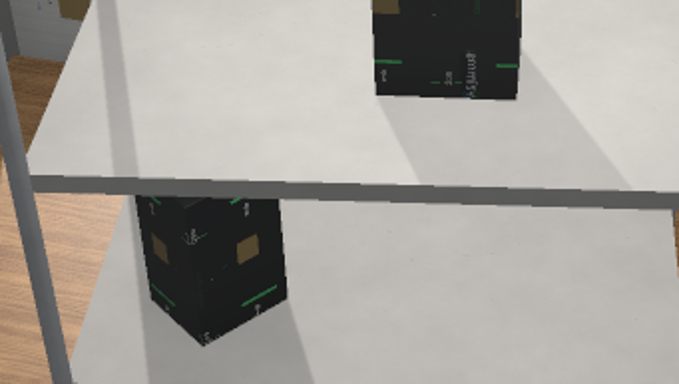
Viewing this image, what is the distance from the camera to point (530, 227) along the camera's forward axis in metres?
1.250

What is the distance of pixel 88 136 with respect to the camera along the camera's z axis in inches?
41.45

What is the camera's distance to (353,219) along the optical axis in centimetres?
126.8

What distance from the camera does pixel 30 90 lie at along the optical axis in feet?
5.874

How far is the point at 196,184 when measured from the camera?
101.4 centimetres

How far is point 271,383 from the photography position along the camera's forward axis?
113.2cm

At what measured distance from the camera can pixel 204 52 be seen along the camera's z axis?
112.4 cm
